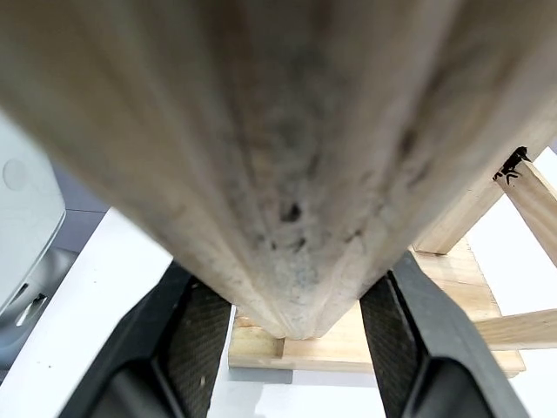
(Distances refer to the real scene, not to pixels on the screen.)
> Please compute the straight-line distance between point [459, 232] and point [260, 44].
Approx. 254 millimetres
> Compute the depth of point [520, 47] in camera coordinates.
Approx. 30 millimetres
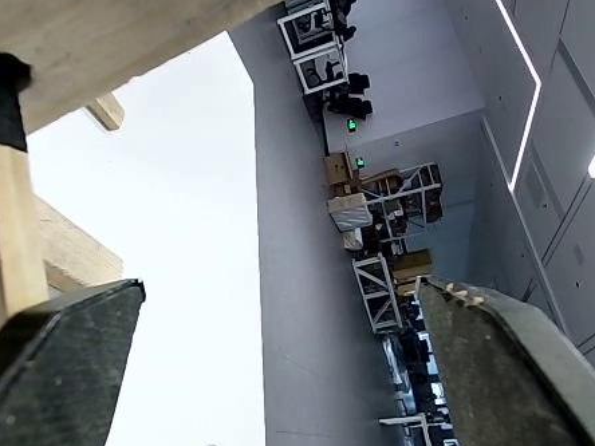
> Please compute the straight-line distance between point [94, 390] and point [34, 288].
Approx. 25 millimetres
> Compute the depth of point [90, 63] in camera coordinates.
Approx. 86 millimetres
